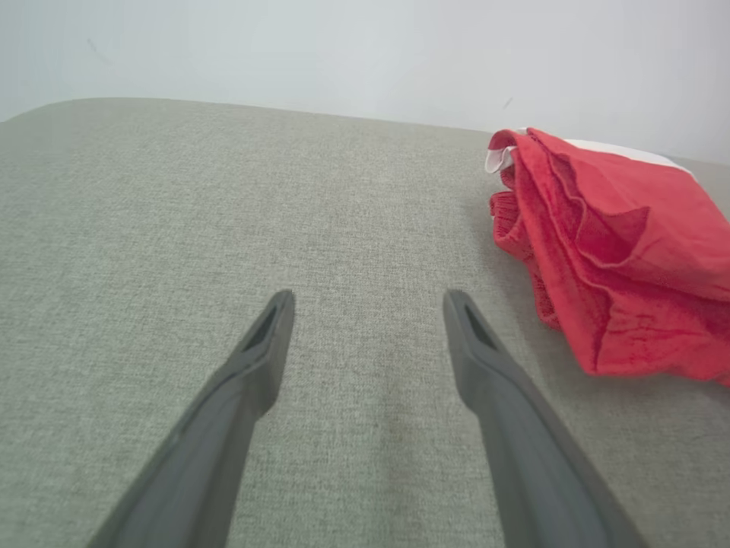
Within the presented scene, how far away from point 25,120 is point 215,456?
436mm

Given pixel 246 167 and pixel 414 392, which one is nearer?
pixel 414 392

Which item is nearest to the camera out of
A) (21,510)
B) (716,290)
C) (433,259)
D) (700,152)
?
(21,510)

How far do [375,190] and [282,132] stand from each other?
12.7cm

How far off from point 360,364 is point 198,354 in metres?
0.07

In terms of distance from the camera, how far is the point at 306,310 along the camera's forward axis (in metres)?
0.19

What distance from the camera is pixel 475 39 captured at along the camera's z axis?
0.52m

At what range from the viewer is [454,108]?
580 millimetres

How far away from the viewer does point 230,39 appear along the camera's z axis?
516 mm

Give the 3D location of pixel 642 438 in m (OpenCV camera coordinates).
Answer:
(0.125, 0.074, 0.158)

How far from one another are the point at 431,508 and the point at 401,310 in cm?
9.0

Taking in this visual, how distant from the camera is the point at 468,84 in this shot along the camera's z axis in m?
0.56

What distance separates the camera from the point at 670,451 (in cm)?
15.5

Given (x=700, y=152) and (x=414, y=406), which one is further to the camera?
(x=700, y=152)

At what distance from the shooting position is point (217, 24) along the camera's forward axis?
1.656 ft

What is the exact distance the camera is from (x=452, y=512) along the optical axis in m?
0.13

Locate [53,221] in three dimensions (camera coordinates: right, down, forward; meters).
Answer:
(-0.189, -0.032, 0.217)

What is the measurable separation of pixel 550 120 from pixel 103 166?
61.2 centimetres

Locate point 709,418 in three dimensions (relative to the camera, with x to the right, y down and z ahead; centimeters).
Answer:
(16.7, 7.0, 16.7)

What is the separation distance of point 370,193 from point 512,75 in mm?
431

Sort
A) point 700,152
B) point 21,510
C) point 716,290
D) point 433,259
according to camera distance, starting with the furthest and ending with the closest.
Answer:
point 700,152 → point 433,259 → point 716,290 → point 21,510

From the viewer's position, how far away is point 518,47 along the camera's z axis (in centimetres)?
53.0

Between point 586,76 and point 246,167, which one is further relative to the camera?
point 586,76
